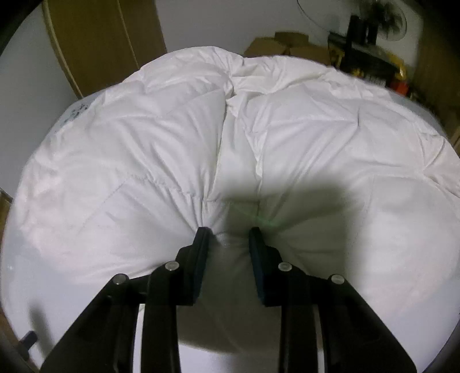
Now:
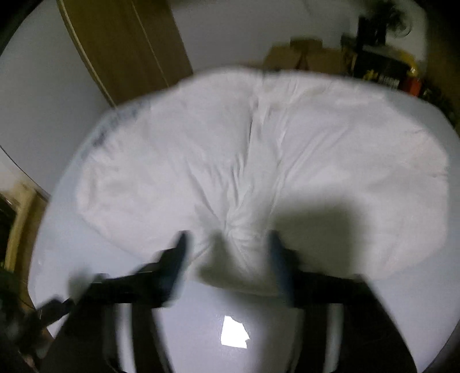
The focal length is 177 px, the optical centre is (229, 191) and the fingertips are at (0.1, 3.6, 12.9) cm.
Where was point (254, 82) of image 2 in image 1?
[231, 63]
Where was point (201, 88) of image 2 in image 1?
[165, 66]
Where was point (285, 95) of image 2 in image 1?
[268, 81]
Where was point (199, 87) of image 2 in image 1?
[164, 64]
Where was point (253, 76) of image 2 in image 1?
[231, 56]
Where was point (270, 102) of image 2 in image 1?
[248, 90]
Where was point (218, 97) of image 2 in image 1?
[187, 76]
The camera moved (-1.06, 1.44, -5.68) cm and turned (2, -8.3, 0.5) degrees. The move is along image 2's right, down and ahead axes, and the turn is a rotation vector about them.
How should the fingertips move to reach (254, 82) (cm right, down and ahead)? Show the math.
Same point in image 1: (231, 63)
Lens distortion: too large to triangulate
Depth by eye ≈ 24.1 cm
Right of the camera ≈ 3.9 cm
Down from the camera ≈ -17.2 cm
Offset = (right, down, depth) - fingertips = (3.9, -17.2, 24.1) - (0.1, 3.6, 12.9) = (3.8, -20.8, 11.2) cm
Would the fingertips close on that exact spot? no
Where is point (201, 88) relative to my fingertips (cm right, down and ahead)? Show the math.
Same point in image 1: (165, 66)
Lens distortion: too large to triangulate
Depth by eye ≈ 26.2 cm
Right of the camera ≈ -4.8 cm
Down from the camera ≈ -17.4 cm
Offset = (right, down, depth) - fingertips = (-4.8, -17.4, 26.2) - (0.1, 3.6, 12.9) = (-4.9, -21.0, 13.3) cm
Would the fingertips close on that exact spot? no
